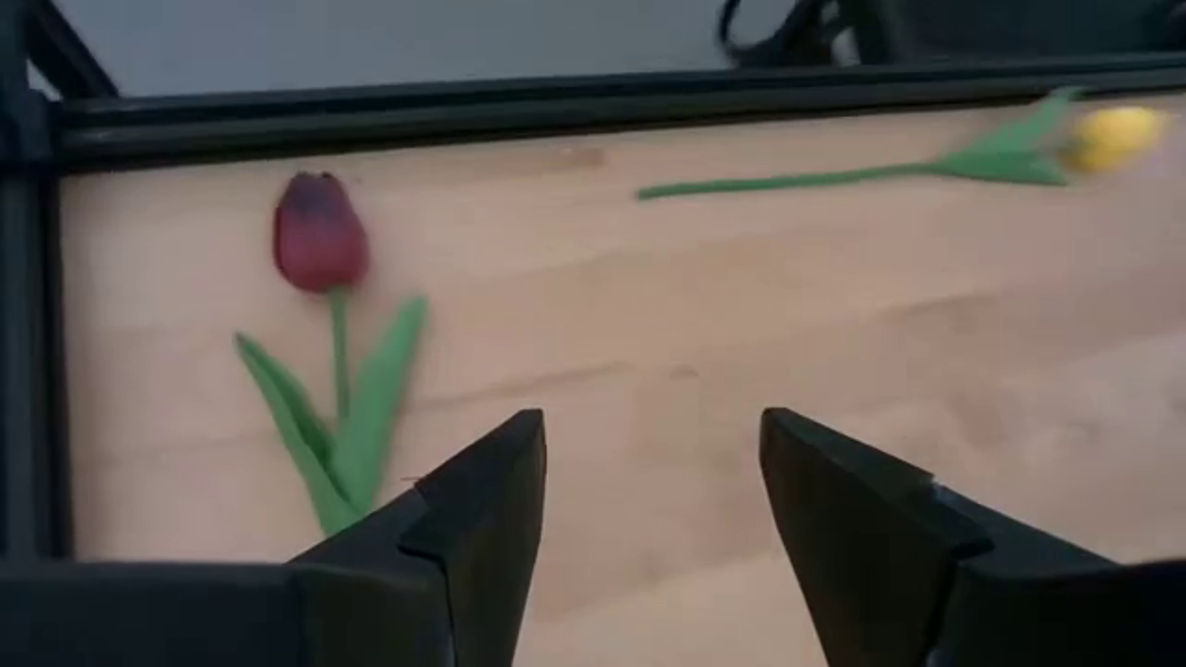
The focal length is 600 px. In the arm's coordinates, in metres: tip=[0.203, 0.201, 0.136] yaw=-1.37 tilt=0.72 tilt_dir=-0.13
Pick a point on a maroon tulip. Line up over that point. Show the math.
Maroon tulip: pixel (319, 234)
Spot straight below the gripper: (527, 500)
Gap right in the image ≈ -0.087 m
Gap up in the image ≈ 0.094 m
Image right, in the arm's axes = (cos(yaw), sin(yaw)) = (cos(-1.37), sin(-1.37)) = (0.199, -0.980)
Image up, in the arm's axes = (-sin(yaw), cos(yaw)) = (0.980, 0.199)
Move = gap right × image right + gap up × image up = -0.087 × (0.199, -0.980) + 0.094 × (0.980, 0.199) = (0.075, 0.104) m
New position = tip + move = (0.203, 0.201) + (0.075, 0.104) = (0.278, 0.305) m
Length of the move = √(0.075² + 0.104²) = 0.128 m
Lined up already (within 0.02 m)? 0.128 ≥ 0.02, so no
